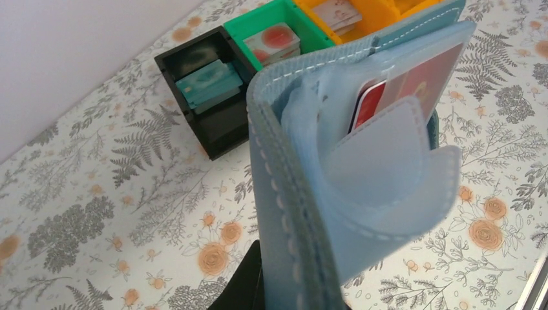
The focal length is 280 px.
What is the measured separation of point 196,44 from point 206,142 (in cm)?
16.7

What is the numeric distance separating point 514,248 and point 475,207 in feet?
0.203

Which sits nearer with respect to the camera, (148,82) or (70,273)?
(70,273)

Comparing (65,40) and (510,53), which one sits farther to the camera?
(510,53)

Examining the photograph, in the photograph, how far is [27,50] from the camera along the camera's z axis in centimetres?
40.8

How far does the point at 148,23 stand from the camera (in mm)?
531

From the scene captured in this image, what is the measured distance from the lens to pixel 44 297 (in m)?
0.374

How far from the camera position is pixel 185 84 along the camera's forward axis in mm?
471

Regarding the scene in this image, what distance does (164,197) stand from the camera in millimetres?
418

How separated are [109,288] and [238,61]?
1.206ft

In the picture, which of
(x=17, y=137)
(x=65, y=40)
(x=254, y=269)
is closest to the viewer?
(x=254, y=269)

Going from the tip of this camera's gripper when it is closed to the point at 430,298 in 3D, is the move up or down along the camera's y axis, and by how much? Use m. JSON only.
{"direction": "down", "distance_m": 0.141}

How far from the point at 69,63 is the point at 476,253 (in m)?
0.673

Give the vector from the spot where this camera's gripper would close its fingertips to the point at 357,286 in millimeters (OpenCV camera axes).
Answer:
(102, 131, 253)

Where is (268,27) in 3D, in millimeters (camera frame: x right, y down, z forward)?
(-12, -221, 487)

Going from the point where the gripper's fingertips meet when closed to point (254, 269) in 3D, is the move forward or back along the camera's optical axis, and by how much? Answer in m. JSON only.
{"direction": "back", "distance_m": 0.025}

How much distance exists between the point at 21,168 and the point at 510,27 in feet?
2.900

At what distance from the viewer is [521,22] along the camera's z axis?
0.499m

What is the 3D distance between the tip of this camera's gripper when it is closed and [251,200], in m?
0.313

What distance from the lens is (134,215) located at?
1.348 ft

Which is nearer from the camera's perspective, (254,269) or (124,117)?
(254,269)

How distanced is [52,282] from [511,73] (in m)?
0.766

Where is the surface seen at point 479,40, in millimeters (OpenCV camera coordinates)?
(362, -202, 491)

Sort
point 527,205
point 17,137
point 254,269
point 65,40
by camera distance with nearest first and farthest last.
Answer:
point 254,269 < point 527,205 < point 65,40 < point 17,137

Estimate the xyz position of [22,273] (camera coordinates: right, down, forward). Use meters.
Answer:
(-0.354, 0.167, 0.389)

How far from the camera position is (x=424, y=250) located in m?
0.360

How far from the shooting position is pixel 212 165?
43.5 centimetres
